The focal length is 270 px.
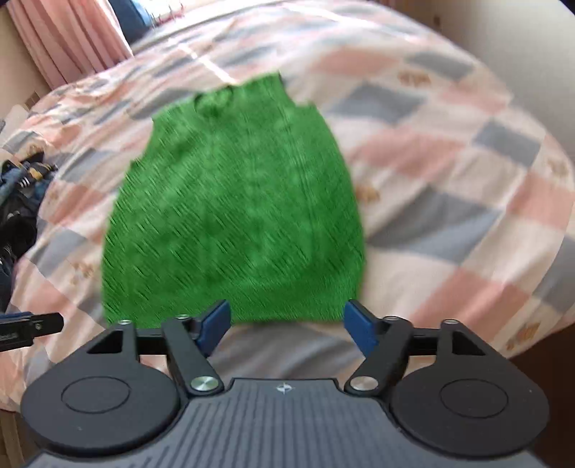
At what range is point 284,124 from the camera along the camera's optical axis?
1.466 feet

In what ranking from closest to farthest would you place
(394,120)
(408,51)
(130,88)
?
(394,120) → (408,51) → (130,88)

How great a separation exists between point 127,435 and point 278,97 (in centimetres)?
56.9

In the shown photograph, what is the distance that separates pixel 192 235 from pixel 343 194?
8.27 inches

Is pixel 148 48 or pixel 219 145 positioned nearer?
pixel 219 145

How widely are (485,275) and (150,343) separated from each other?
0.359 metres

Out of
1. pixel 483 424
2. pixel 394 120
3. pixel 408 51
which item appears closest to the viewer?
pixel 483 424

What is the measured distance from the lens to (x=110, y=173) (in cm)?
52.1

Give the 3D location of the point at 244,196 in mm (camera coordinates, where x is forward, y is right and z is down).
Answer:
(379, -62, -71)

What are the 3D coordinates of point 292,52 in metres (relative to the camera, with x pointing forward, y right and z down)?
(0.578, 0.014, -0.509)

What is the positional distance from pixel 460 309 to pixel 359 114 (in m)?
0.370

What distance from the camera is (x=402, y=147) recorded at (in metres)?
0.386

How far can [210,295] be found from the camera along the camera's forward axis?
314mm

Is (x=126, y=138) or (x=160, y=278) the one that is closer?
(x=160, y=278)

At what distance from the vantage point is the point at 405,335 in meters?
0.081

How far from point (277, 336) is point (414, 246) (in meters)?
0.203

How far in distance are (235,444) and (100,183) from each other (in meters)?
0.670

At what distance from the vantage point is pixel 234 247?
1.097 ft

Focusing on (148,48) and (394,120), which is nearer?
(394,120)

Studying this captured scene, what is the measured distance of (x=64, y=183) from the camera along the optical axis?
533 mm

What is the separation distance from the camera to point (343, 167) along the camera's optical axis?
0.369 metres

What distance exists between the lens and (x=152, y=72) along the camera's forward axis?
2.453 ft

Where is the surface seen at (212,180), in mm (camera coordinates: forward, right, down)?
(396, -115, -99)
